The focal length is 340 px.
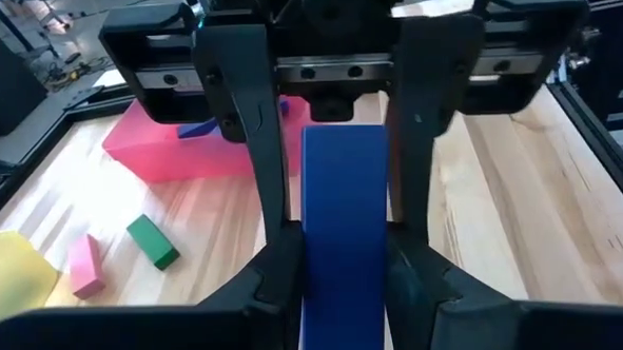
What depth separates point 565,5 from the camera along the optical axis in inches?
4.67

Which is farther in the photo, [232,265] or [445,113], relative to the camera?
[232,265]

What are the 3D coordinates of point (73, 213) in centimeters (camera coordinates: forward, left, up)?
(43.8, 31.1, -5.0)

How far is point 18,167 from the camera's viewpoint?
20.43 inches

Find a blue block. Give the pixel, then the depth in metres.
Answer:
(345, 231), 0.096 metres

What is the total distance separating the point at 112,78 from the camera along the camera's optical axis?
0.686 meters

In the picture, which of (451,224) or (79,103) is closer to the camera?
(451,224)

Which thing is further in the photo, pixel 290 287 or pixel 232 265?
pixel 232 265

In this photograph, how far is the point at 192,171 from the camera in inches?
16.26

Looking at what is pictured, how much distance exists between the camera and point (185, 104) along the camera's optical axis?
0.159m

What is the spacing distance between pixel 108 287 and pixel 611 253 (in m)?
0.442

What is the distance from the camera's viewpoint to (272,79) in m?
0.124

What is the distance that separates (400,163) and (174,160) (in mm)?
345

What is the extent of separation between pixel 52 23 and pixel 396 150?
5361 mm

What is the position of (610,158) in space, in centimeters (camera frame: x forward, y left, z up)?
(30.7, -27.0, 1.5)

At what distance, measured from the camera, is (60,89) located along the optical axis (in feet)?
10.682

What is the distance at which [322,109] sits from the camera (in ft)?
0.533

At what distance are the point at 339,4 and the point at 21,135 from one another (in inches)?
138.22
